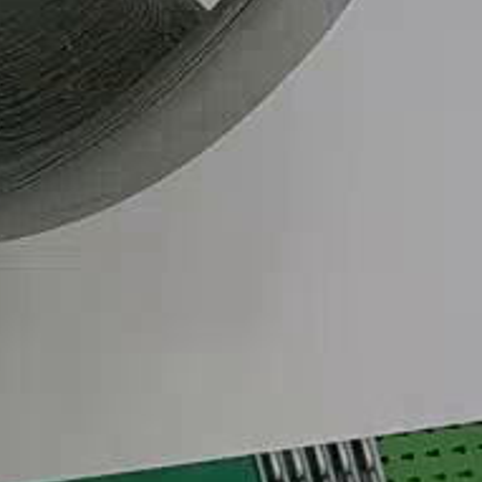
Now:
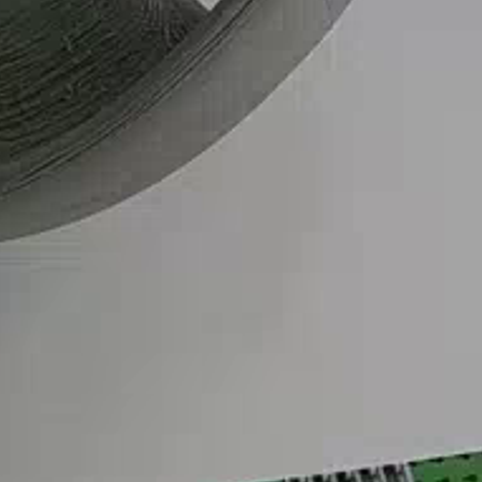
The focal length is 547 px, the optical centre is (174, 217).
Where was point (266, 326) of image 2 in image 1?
[245, 311]
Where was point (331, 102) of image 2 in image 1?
[310, 106]
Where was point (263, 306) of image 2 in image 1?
[243, 292]
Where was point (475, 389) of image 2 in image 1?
[432, 371]
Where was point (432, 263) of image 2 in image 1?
[397, 255]
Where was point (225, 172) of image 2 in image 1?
[211, 168]
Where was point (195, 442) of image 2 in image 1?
[176, 418]
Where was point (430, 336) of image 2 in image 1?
[393, 322]
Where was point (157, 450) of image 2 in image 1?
[141, 425]
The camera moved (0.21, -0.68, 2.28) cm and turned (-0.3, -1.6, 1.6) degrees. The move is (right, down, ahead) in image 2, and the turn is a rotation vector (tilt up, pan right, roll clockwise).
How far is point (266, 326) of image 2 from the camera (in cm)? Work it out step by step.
In image 1: (245, 311)
Lens distortion: small
Without the rotation = (245, 311) rotated by (0.3, 1.6, -1.6) degrees = (263, 306)
Shift in y = 306 - 326 = -20 px
Pixels from centre = 306 - 217 = 89 px
Depth = (focal length * move down - pixels from centre * move ahead) / shift = (547 * (-0.68) - 89 * 2.28) / (-20) = (-371.96 - 202.92) / (-20) = -574.88 / (-20) = 28.7 cm
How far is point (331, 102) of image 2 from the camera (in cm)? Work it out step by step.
In image 1: (310, 106)
Lens distortion: small
Without the rotation = (310, 106) rotated by (0.3, 1.6, -1.6) degrees = (323, 98)
Shift in x = 323 - 331 = -8 px, too small to triangulate
Estimated depth: about 26.6 cm
